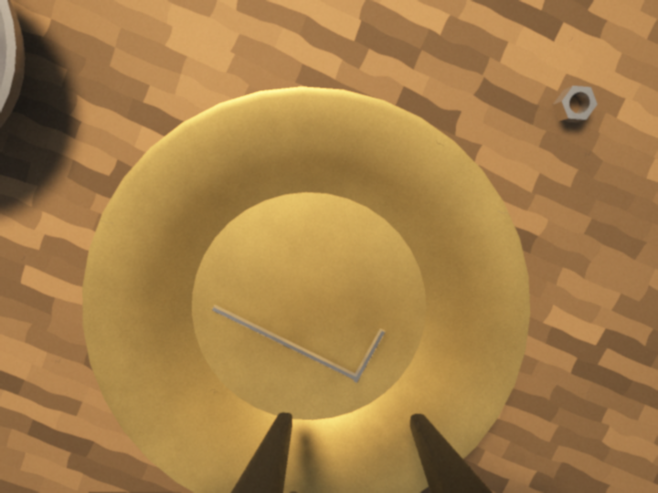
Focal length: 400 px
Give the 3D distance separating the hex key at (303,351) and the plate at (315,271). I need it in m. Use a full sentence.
A string stretched from the hex key at (303,351) to the plate at (315,271) would measure 0.035 metres.
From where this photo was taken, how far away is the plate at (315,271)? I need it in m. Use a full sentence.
The plate at (315,271) has a depth from the camera of 0.171 metres.
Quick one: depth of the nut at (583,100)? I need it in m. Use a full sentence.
Measured from the camera, the nut at (583,100) is 0.166 metres away.
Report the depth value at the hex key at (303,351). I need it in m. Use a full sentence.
From the viewpoint of this photo, the hex key at (303,351) is 0.173 metres away.
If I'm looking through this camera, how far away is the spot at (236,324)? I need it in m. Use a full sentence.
Along the camera's viewing axis, the spot at (236,324) is 0.173 metres out.
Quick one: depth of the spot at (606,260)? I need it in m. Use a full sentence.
Seen from the camera, the spot at (606,260) lies at a depth of 0.177 metres.
